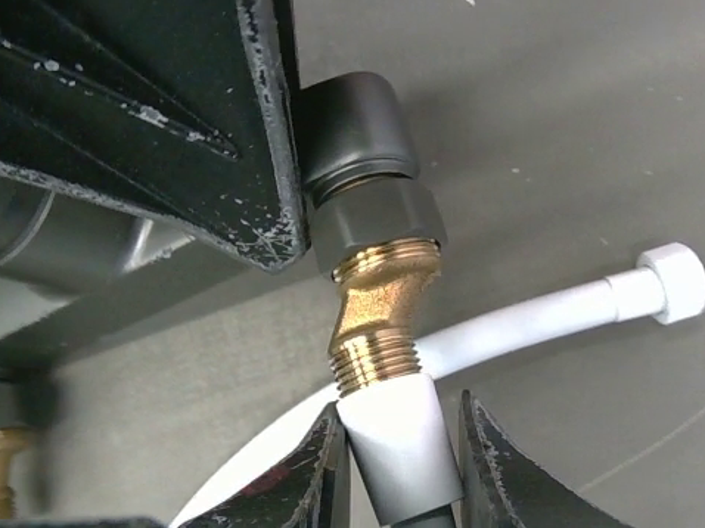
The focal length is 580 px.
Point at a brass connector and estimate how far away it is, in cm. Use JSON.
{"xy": [381, 282], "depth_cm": 12.7}
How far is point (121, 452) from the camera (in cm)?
19.7
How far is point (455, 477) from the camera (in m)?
0.119
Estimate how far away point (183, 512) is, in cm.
18.1
